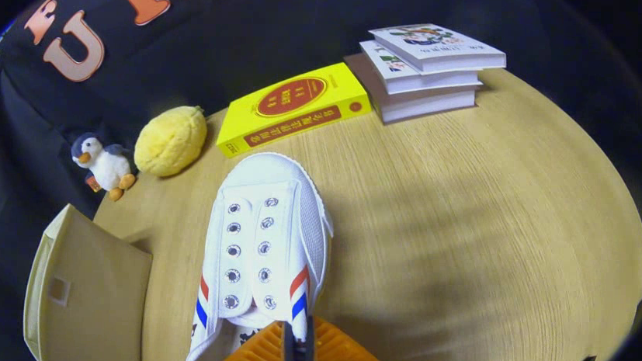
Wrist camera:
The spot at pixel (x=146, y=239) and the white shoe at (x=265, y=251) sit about 35.6 cm from each other.
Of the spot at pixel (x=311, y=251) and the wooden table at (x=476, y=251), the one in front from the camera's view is the spot at pixel (x=311, y=251).
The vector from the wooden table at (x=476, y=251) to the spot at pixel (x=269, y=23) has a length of 62.2 cm.
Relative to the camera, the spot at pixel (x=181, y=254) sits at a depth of 30.2 cm.
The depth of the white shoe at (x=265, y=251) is 13.7 cm.
